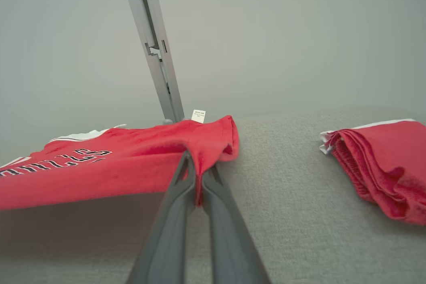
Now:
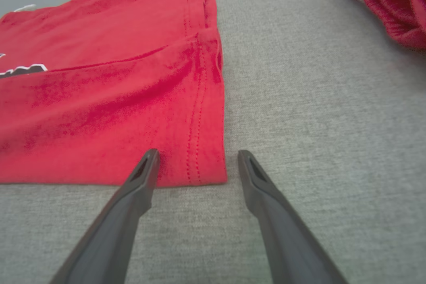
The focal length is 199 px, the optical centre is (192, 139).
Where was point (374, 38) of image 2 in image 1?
[348, 192]
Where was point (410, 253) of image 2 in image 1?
out of view
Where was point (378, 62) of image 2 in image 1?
[351, 211]
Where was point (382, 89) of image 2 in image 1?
[353, 231]
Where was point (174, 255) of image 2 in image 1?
out of view
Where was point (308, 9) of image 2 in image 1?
[305, 165]
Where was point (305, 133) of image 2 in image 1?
[304, 259]
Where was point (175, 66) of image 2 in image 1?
hidden
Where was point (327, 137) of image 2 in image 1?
[318, 263]
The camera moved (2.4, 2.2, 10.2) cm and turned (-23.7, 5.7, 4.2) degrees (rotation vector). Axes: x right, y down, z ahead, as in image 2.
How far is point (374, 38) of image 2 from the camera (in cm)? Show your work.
In image 1: (348, 192)
Lens distortion: too large to triangulate
Estimated depth ≈ 13.3 cm
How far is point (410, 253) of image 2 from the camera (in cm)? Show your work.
In image 1: out of view, so can't triangulate
Estimated depth ≈ 7.7 cm
